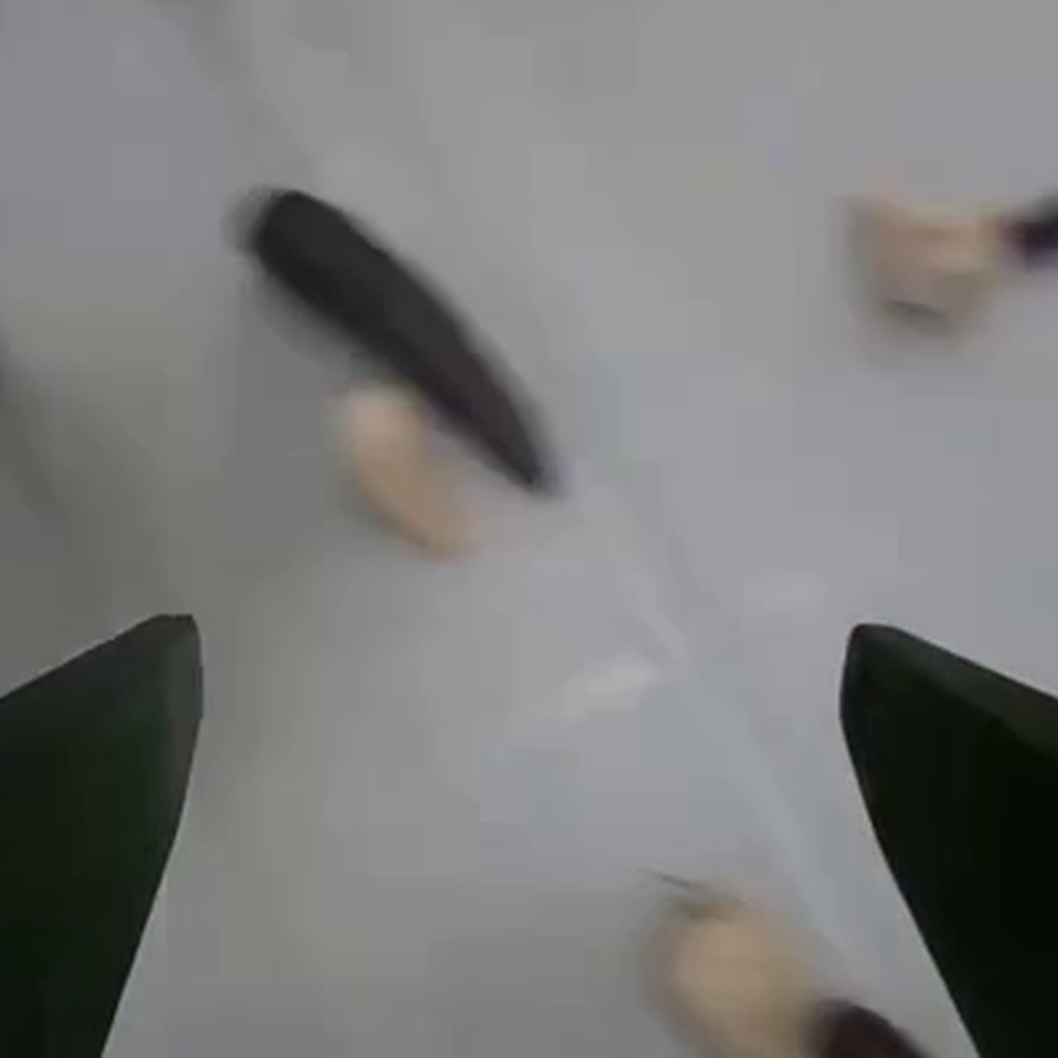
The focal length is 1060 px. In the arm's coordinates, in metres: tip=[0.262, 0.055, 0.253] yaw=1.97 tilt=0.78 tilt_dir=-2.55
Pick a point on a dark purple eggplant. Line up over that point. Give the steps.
Dark purple eggplant: at (373, 302)
Spot straight below the gripper: (614, 840)
Gap right in the image ~ -0.078 m
Gap up in the image ~ 0.194 m
Image right, in the arm's axes = (cos(yaw), sin(yaw)) = (cos(1.97), sin(1.97)) = (-0.389, 0.921)
Image up, in the arm's axes = (-sin(yaw), cos(yaw)) = (-0.921, -0.389)
Move = gap right * image right + gap up * image up = -0.078 * (-0.389, 0.921) + 0.194 * (-0.921, -0.389) = (-0.148, -0.147) m
Goal = tip + move = (0.262, 0.055) + (-0.148, -0.147) = (0.114, -0.092) m
Distance to move = sqrt((-0.148)**2 + (-0.147)**2) = 0.209 m
Lined up before moving (within 0.02 m)? 0.209 >= 0.02, so no
